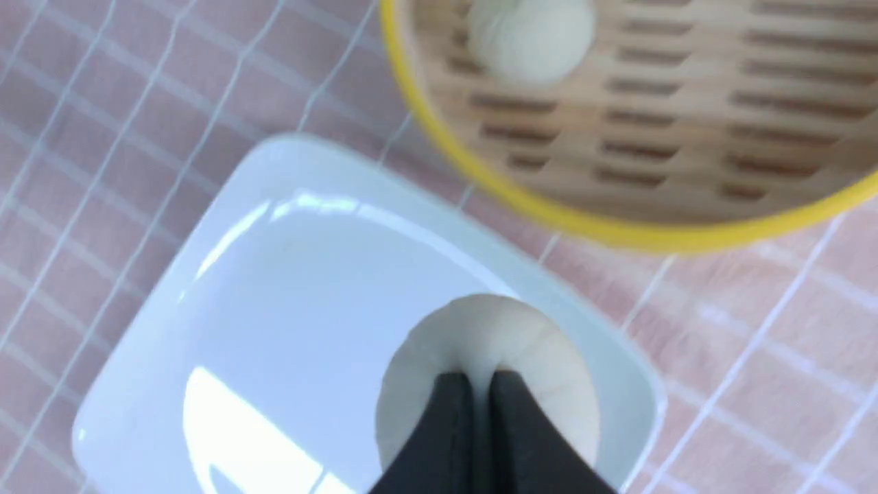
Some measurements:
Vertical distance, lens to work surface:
0.306 m
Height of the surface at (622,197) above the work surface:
0.027 m
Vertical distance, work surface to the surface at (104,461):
0.017 m
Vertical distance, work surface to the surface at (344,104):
0.000 m
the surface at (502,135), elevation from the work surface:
0.026 m
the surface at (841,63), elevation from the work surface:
0.028 m
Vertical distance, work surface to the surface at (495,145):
0.026 m
